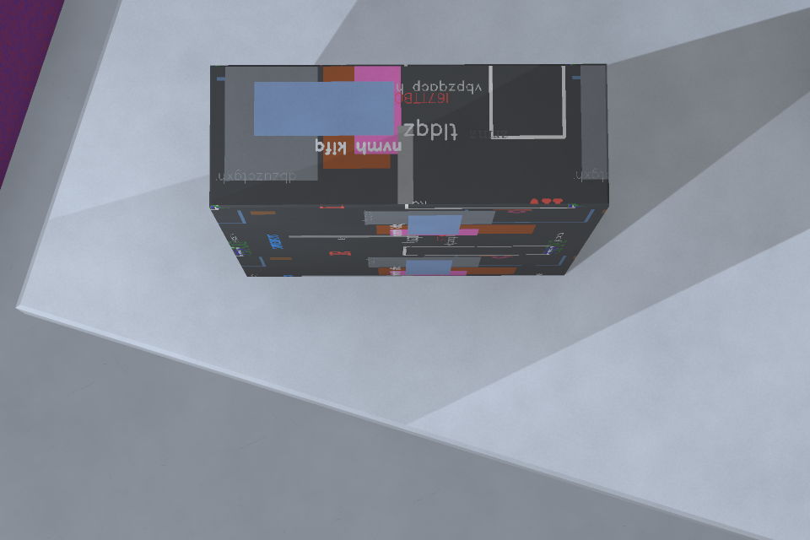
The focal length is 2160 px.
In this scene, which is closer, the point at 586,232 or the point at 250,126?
the point at 250,126

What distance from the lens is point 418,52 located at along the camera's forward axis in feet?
3.369

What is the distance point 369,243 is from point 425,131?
0.106m

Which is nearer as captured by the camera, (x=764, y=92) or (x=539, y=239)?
(x=539, y=239)

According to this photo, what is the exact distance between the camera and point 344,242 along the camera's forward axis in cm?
89.8

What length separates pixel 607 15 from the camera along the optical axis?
1.030 m

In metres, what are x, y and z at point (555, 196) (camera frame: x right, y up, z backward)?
(0.056, 0.027, -0.803)

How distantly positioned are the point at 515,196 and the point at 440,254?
13.8 centimetres

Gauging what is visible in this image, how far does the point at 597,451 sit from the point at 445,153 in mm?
248

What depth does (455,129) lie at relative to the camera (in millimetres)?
806

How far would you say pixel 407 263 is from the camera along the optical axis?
96.8 centimetres

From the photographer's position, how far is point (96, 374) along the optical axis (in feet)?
6.142

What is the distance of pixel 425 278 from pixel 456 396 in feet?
0.189

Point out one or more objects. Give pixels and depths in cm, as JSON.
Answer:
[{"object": "box", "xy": [408, 167], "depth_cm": 80.4}]

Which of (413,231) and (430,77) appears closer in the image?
(430,77)

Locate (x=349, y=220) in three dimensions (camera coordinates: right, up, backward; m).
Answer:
(-0.021, 0.019, -0.837)

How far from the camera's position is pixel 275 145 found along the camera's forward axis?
80.5 centimetres

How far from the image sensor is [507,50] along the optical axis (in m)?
1.027
